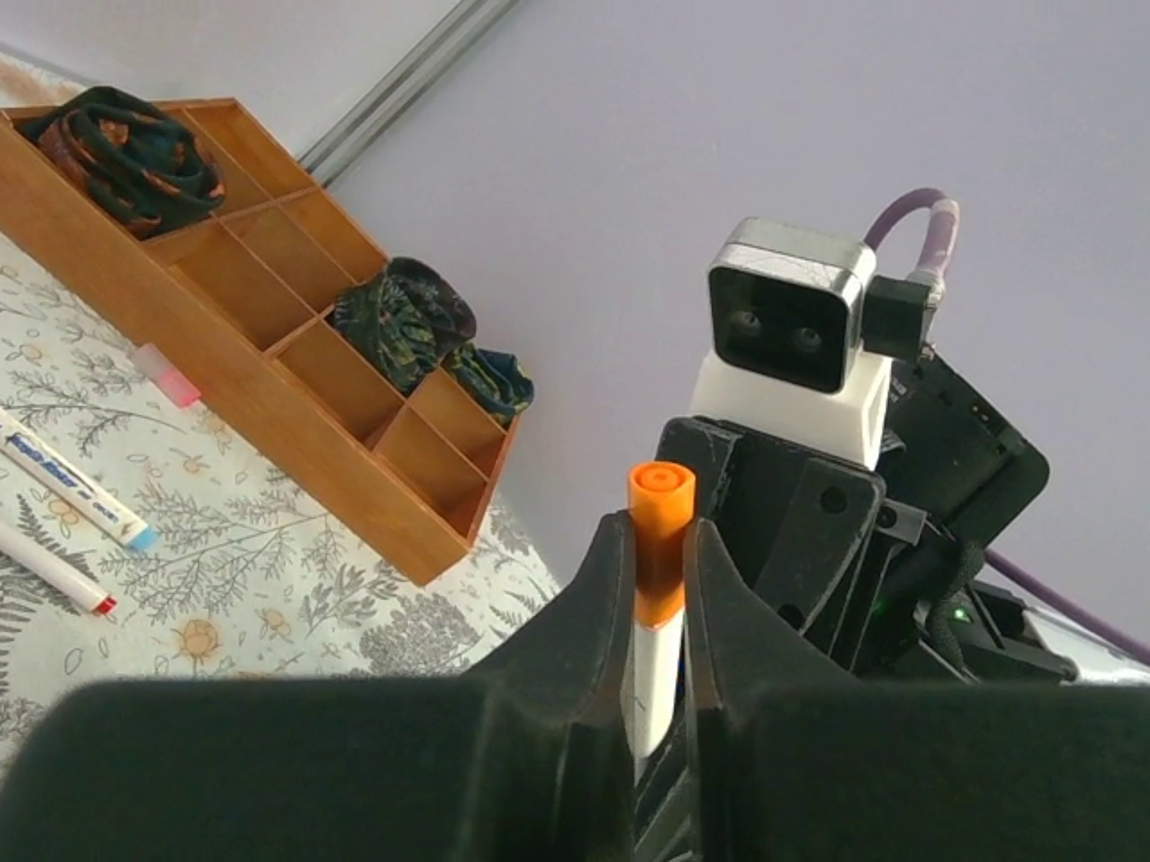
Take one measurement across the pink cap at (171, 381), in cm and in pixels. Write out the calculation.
Actual size ≈ 4.1 cm
Endpoints: (139, 349), (193, 403)
Size in pixels = √((193 - 139)² + (403 - 349)²) = 76 px
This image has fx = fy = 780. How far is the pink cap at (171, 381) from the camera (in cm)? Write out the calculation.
Distance = focal length × actual size / size in pixels = 780 × 4.1 / 76 = 42.1 cm
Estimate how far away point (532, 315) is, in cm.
76.2
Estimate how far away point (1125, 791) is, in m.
0.031
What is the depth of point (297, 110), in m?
0.738
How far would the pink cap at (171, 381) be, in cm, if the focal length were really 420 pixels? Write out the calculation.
Distance = focal length × actual size / size in pixels = 420 × 4.1 / 76 = 22.7 cm
